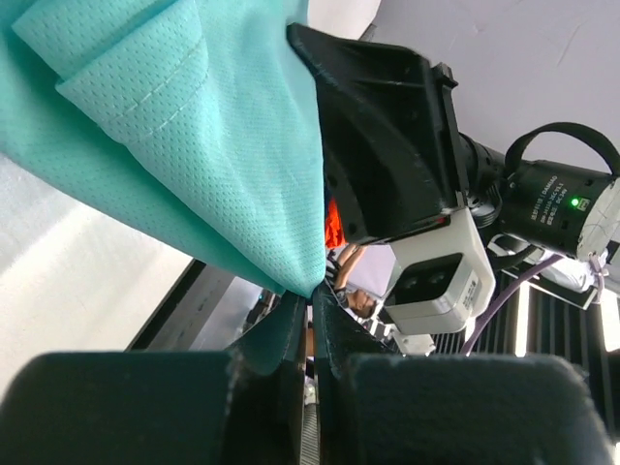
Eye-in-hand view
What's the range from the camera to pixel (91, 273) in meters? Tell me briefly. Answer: Roughly 0.180 m from the viewpoint.
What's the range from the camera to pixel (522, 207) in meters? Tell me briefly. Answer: Roughly 0.239 m from the viewpoint.
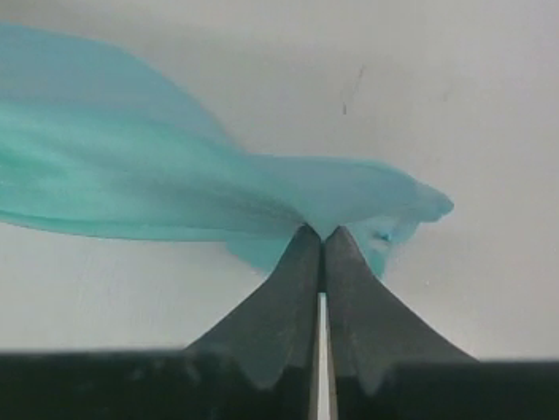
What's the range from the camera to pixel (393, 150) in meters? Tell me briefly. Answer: Roughly 0.594 m from the viewpoint.
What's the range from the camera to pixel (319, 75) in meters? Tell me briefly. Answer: Roughly 0.622 m from the viewpoint.
